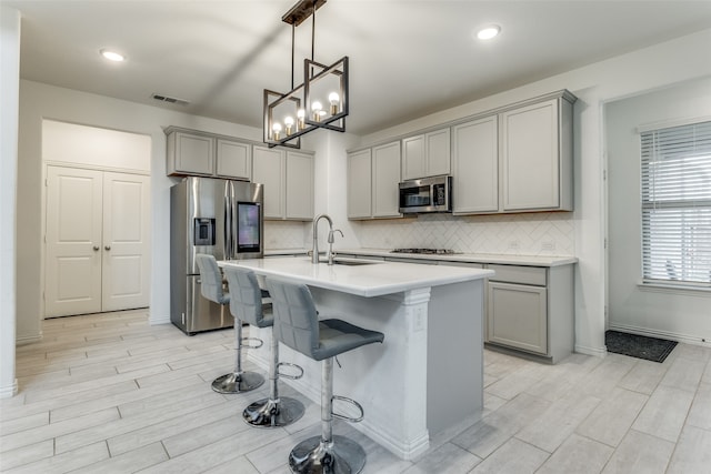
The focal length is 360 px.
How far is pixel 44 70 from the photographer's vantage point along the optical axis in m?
3.49

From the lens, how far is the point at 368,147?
16.9 feet

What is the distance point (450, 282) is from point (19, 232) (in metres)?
4.23

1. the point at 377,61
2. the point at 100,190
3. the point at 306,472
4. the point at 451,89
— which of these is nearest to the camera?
the point at 306,472

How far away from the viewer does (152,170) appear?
4.44m

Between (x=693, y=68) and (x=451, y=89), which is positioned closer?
(x=693, y=68)

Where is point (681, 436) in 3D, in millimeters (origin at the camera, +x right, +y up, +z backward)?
(1792, -1099, -2004)

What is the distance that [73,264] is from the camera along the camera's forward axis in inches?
200

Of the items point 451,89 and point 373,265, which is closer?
point 373,265

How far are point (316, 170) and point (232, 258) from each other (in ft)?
6.39

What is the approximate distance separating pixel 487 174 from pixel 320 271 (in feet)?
7.82

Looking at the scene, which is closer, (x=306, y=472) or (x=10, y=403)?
(x=306, y=472)

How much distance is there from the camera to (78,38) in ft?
9.57

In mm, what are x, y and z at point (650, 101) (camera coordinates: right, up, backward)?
(3130, 1438, -3869)

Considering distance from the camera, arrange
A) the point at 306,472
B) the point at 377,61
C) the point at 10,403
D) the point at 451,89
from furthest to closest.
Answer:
the point at 451,89 → the point at 377,61 → the point at 10,403 → the point at 306,472

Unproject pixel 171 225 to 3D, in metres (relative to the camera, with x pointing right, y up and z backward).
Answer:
(-2.27, 0.14, -4.50)

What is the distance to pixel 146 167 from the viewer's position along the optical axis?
5637mm

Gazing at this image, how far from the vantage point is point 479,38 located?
9.44ft

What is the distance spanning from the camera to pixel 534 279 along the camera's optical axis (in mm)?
3105

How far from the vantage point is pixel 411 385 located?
6.00 feet

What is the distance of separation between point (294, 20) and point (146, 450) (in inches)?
111

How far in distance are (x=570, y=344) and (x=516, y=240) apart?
112 cm

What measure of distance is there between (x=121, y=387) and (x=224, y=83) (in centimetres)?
294
